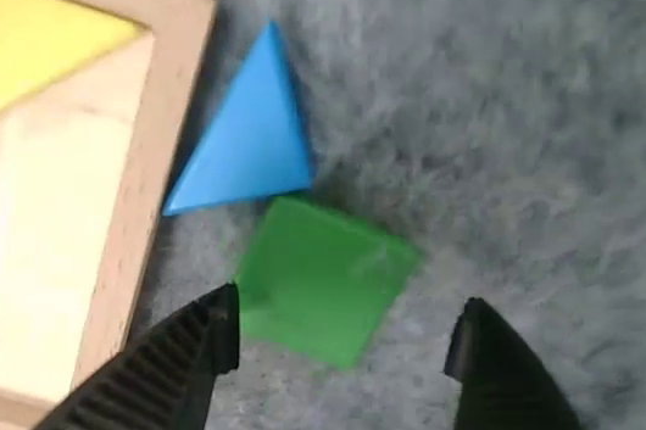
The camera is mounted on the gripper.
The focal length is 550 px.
Query: How far away from the viewer does the green square sit?
[A] 4.9 in
[B] 2.5 in
Result: [A]
Query: Depth to the blue triangle, please.
[A] 0.9 in
[B] 1.5 in
[C] 4.5 in
[D] 2.6 in
Result: [C]
Query: how far is it the green square at (324,279) to the blue triangle at (245,149)
[A] 2.7 in
[B] 0.3 in
[C] 1.4 in
[D] 0.7 in
Result: [C]
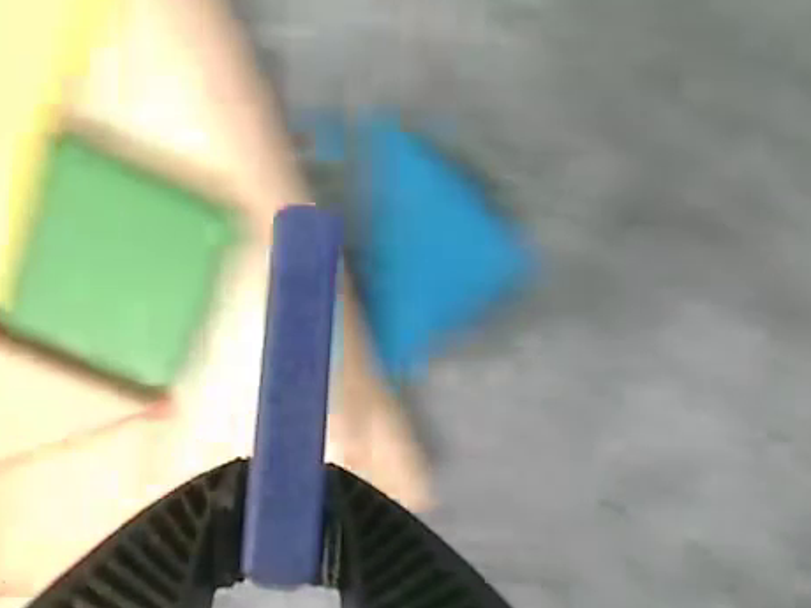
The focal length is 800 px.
Query: How far away from the viewer does the lighter blue triangle sit?
[A] 2.6 in
[B] 5.6 in
Result: [B]
Query: Depth to the green square, please.
[A] 5.6 in
[B] 9.5 in
Result: [A]
Query: how far is it the green square at (111,259) to the lighter blue triangle at (429,252)
[A] 3.2 in
[B] 2.2 in
[C] 1.6 in
Result: [B]
